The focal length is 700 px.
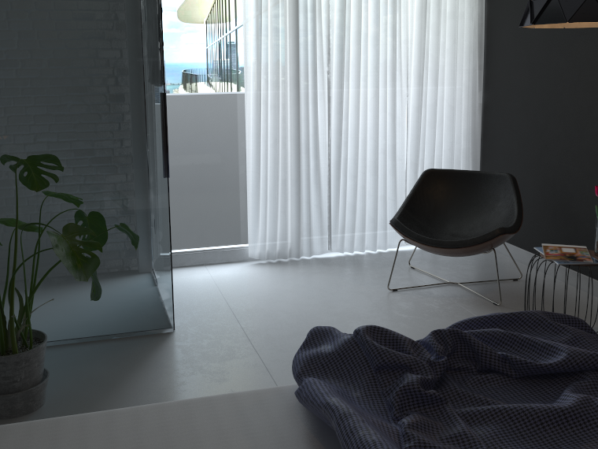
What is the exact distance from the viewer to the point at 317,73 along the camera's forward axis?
4.87 meters

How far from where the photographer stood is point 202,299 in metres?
4.25

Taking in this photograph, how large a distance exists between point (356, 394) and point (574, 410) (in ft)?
1.76

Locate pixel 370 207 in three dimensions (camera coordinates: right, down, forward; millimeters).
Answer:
(531, -128, 5201)

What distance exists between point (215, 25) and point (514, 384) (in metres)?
3.49

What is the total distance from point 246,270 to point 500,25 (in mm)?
2519

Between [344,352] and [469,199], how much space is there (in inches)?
115

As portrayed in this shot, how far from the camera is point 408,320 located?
3900 millimetres

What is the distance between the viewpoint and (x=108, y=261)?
3.57 meters

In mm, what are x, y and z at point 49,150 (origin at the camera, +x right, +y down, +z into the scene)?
(-1226, -365, 3369)

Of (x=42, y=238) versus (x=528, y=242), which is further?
(x=528, y=242)

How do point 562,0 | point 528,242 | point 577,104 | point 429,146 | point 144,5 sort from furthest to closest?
point 429,146
point 528,242
point 577,104
point 144,5
point 562,0

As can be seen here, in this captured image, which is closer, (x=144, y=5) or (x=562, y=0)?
(x=562, y=0)

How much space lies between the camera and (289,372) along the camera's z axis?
3.27 m

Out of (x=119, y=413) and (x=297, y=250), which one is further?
(x=297, y=250)

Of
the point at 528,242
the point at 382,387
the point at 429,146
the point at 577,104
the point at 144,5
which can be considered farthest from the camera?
the point at 429,146

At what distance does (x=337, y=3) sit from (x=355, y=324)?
2.30m

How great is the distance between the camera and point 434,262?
16.4ft

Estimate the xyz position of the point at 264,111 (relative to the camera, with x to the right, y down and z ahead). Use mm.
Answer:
(-238, -786, 4797)

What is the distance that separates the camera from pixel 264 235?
4973mm

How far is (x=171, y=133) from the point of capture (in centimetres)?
477

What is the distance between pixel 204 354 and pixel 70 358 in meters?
0.66

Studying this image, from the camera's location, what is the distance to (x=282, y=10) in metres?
4.69
